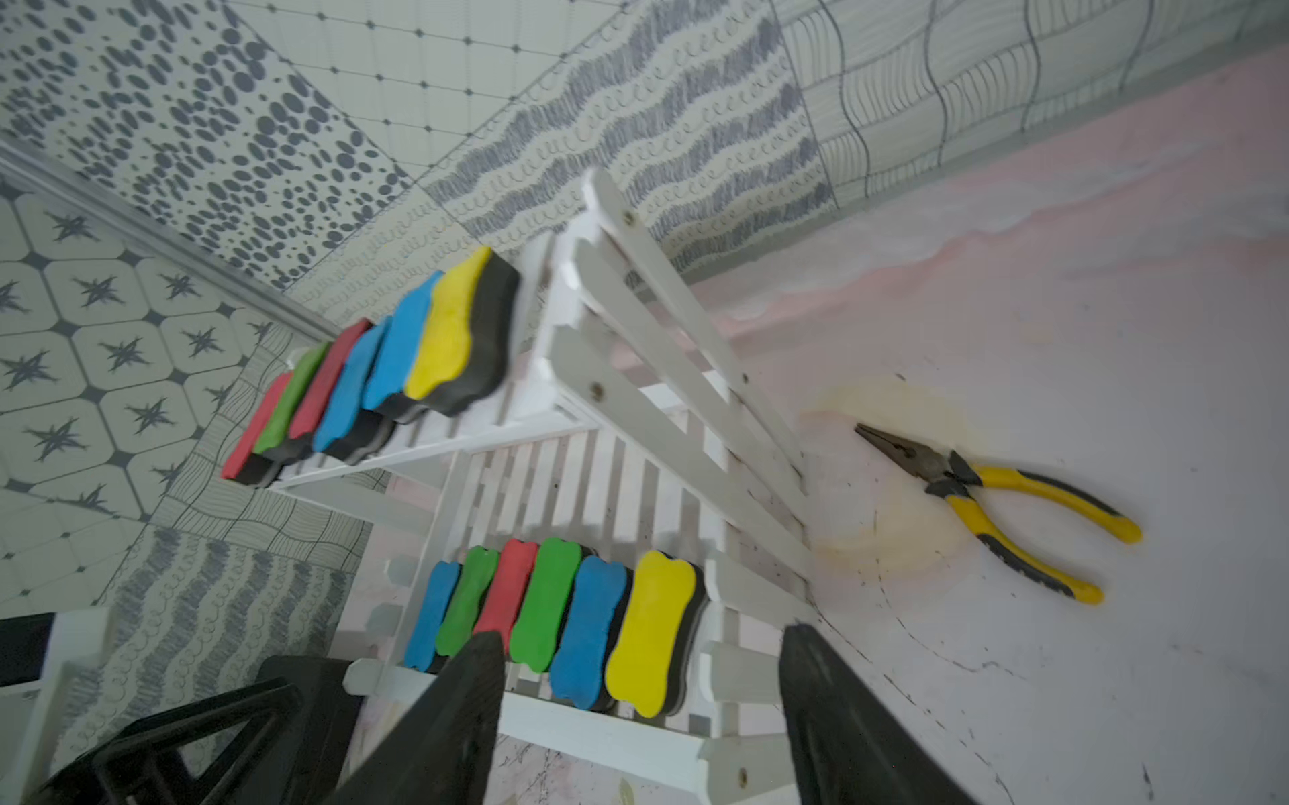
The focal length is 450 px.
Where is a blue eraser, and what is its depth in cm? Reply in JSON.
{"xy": [601, 585], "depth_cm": 26.6}
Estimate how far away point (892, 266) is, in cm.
42.5
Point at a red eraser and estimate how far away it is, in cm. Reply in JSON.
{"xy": [311, 409], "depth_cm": 24.4}
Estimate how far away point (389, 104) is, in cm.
46.5
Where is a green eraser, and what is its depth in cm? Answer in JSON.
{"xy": [481, 560], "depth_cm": 33.6}
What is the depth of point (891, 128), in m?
0.44
